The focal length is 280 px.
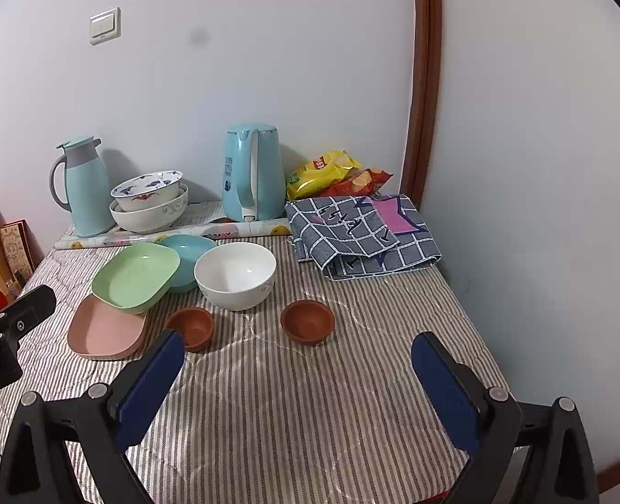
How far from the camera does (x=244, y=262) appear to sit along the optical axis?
0.448 metres

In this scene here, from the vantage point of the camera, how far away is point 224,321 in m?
0.390

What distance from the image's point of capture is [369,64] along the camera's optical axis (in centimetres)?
58.1

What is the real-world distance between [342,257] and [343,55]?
0.494 metres

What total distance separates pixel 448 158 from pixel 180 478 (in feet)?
2.551

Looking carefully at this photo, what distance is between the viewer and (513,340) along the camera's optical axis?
405 mm

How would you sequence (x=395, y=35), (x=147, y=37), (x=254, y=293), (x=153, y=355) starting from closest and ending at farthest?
(x=153, y=355)
(x=254, y=293)
(x=147, y=37)
(x=395, y=35)

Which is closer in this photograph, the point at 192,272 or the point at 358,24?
the point at 192,272

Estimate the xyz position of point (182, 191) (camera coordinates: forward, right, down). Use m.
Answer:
(0.609, -0.304, -0.146)

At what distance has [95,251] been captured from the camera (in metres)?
0.503

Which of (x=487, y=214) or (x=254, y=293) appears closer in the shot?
(x=254, y=293)

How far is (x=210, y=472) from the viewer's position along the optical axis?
21.3 centimetres

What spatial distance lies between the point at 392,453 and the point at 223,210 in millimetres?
611

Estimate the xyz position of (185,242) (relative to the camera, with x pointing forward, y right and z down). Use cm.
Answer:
(51.2, -24.4, -1.8)

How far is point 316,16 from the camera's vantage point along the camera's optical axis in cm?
49.3

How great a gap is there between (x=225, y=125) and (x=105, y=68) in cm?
38.2

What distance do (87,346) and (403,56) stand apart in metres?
0.915

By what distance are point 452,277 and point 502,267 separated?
183 mm

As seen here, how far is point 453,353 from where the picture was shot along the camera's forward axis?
354 mm

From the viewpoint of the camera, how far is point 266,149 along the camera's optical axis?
1.748ft

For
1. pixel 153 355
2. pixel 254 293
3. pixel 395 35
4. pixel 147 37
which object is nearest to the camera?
pixel 153 355

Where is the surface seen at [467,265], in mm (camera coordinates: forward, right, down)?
(567, 359, 30)

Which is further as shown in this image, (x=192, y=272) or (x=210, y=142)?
(x=210, y=142)
